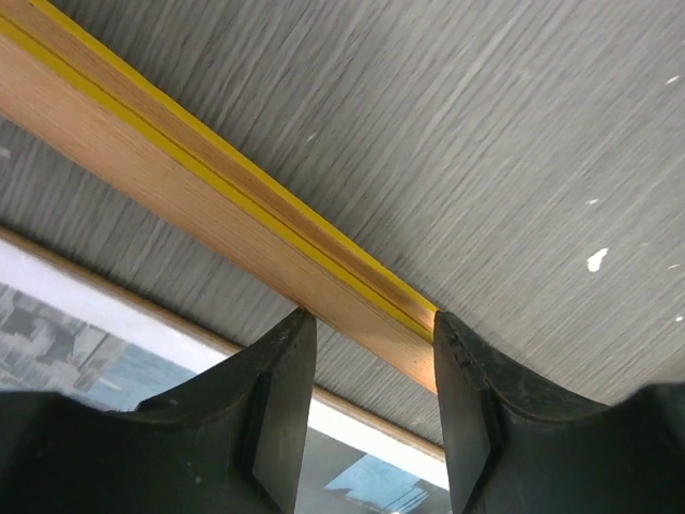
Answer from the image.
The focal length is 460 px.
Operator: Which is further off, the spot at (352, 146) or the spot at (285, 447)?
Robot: the spot at (352, 146)
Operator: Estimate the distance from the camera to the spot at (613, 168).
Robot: 153 mm
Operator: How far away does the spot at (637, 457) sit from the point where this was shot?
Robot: 35 mm
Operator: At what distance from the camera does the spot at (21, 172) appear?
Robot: 135 mm
